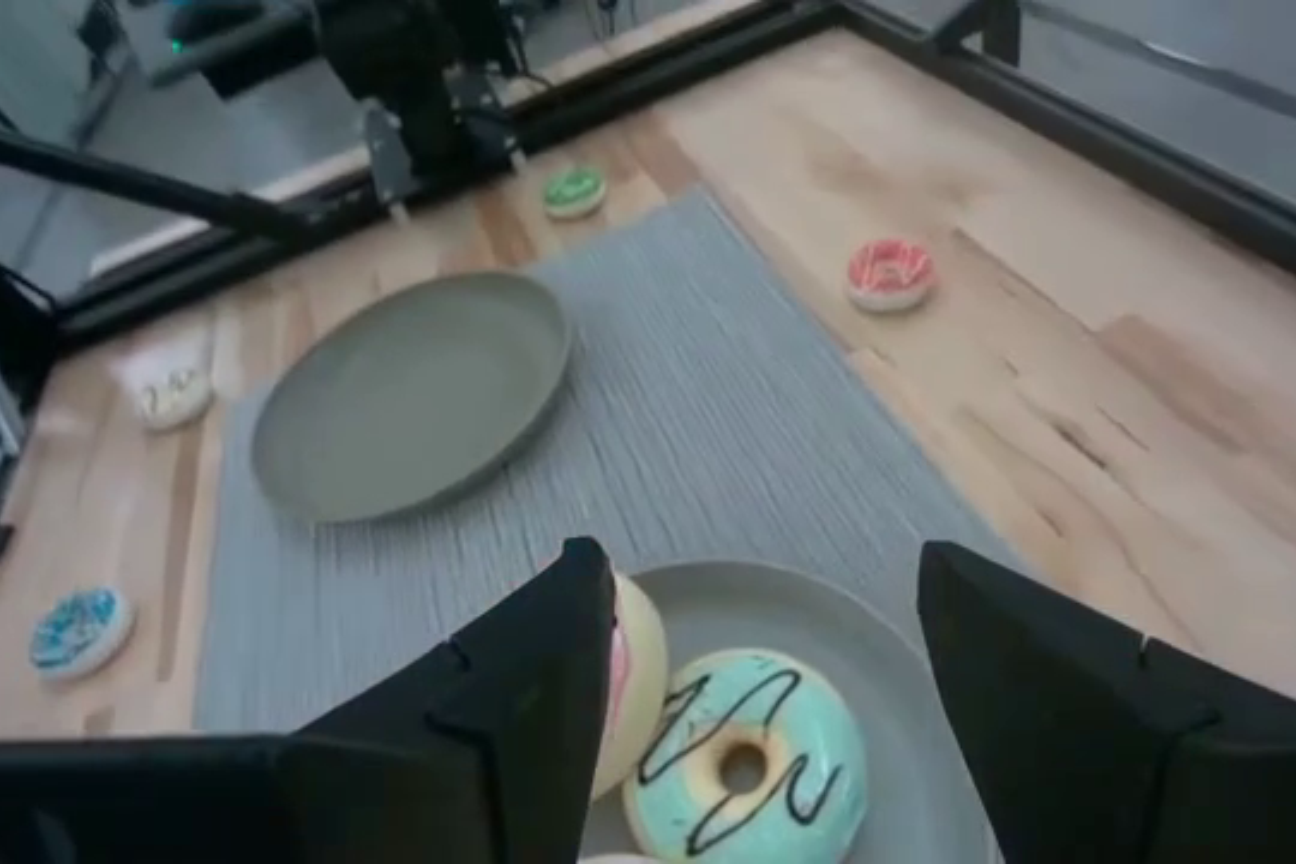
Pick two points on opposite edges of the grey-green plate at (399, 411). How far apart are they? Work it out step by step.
Real size: about 19.0 cm
Edges: (258, 477), (567, 322)
Apparent size = sqrt((567 - 258)^2 + (477 - 322)^2) = 346 px
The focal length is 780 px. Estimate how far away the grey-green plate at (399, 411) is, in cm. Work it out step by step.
Distance = focal length * real size / apparent size = 780 * 19.0 / 346 = 42.8 cm
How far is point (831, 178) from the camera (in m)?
0.527
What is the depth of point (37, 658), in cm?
38.7
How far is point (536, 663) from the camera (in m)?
0.071
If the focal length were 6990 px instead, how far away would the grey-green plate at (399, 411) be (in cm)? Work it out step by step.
Distance = focal length * real size / apparent size = 6990 * 19.0 / 346 = 383.8 cm
